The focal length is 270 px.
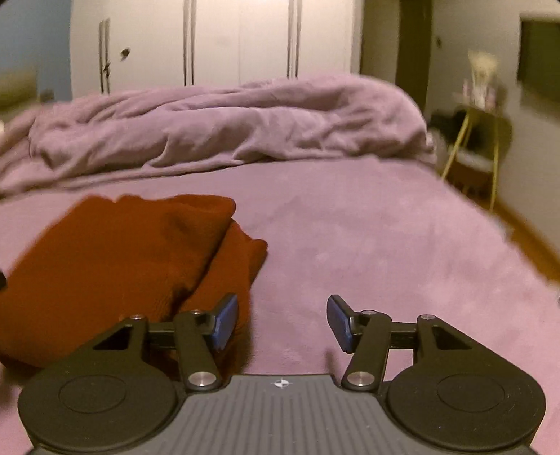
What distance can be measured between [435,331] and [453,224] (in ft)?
0.959

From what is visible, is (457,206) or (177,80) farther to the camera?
(177,80)

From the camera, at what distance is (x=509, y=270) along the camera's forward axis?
221mm

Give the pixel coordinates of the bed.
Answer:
[386,246]

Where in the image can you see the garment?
(109, 267)

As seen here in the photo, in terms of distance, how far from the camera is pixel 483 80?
1.242m

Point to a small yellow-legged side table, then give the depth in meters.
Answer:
[495, 152], 1.454 meters

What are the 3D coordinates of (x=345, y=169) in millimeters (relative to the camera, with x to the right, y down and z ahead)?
(116, -104, 466)

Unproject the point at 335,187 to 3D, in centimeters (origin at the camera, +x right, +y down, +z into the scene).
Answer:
(8.3, -6.0, 39.4)

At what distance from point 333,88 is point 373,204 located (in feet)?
1.229

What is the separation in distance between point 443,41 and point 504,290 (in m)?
2.995

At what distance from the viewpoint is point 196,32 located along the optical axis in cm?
159.5

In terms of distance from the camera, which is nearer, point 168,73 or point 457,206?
point 457,206

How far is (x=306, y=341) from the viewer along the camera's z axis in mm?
169

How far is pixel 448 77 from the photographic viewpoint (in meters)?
1.981

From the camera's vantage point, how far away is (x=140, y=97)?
0.744 meters

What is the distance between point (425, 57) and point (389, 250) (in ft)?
10.718

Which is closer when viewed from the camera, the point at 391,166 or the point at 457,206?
the point at 457,206

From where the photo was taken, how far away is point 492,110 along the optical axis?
4.124 feet

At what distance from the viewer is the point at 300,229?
11.58 inches
